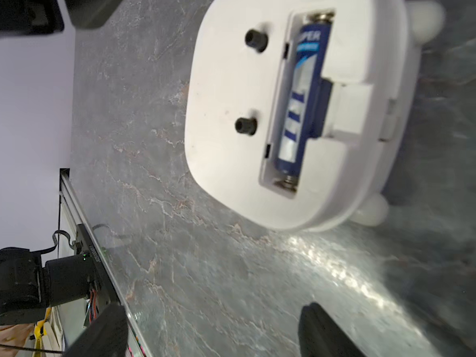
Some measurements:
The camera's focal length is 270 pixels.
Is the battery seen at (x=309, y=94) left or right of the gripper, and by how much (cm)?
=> Measured left/right from the fingertips, the battery seen at (x=309, y=94) sits 3 centimetres right.
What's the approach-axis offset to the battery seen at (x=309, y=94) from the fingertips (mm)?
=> The approach-axis offset between the TCP and the battery seen at (x=309, y=94) is 27 millimetres.
